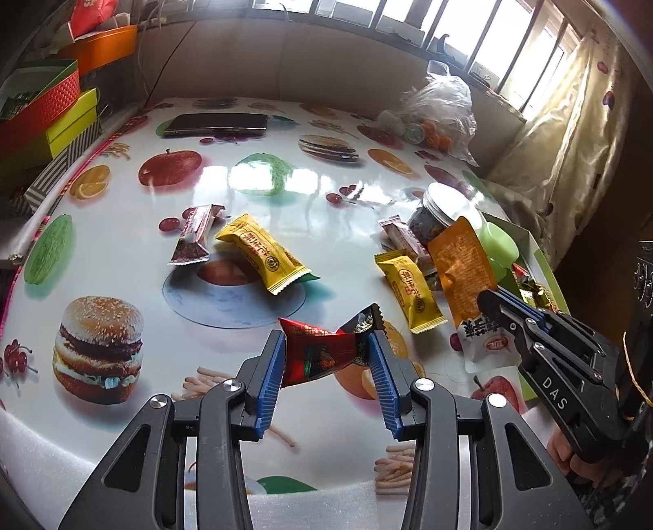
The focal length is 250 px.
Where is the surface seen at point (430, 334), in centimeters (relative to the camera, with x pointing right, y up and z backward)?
(9.2, -5.3, -20.0)

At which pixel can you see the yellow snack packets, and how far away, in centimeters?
(263, 253), 18.1 centimeters

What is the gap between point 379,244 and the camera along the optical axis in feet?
0.810

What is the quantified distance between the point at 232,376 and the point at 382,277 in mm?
150

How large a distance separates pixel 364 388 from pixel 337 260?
0.110 meters

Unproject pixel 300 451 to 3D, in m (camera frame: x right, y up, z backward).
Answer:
(-0.015, -0.110, -0.127)

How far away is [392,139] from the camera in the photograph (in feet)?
1.472

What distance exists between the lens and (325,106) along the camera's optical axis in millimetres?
489

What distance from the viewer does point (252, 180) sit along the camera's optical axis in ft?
0.840

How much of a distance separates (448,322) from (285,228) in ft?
0.577

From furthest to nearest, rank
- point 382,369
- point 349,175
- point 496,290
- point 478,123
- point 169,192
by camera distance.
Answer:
point 478,123
point 349,175
point 169,192
point 496,290
point 382,369

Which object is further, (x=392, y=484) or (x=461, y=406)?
(x=392, y=484)

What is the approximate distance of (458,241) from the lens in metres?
0.181

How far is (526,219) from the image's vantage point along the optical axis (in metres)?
0.558

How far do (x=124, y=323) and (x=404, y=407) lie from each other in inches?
7.26

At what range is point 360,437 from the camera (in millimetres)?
141

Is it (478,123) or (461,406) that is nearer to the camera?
(461,406)

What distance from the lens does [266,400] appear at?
7.6 centimetres
